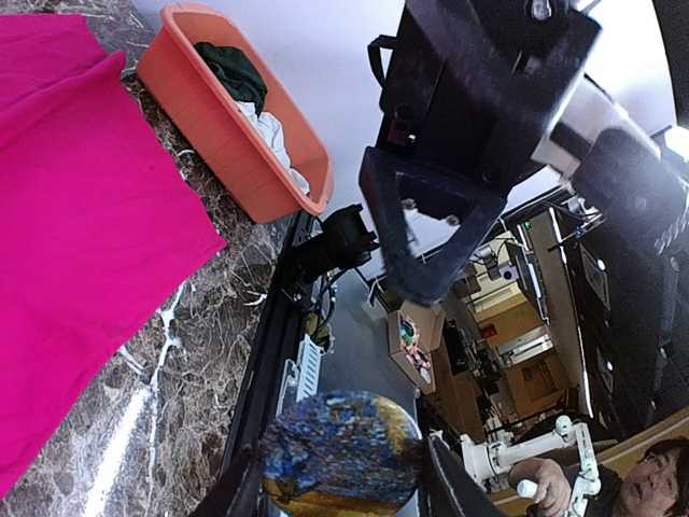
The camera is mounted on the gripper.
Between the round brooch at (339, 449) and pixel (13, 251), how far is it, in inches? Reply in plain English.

The distance from pixel (13, 251) to the round brooch at (339, 449) is 11.1 in.

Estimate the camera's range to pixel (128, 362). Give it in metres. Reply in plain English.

Pixel (128, 362) lies at roughly 0.269 m from the camera.

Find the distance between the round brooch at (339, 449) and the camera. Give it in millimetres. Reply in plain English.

The round brooch at (339, 449) appears at a camera distance of 81 mm.

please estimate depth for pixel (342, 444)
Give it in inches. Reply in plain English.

Seen from the camera, pixel (342, 444) lies at a depth of 3.2 in.

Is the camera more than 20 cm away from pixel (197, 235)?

Yes

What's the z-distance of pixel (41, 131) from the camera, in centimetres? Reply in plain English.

The z-distance from the camera to pixel (41, 131) is 26.0 cm.

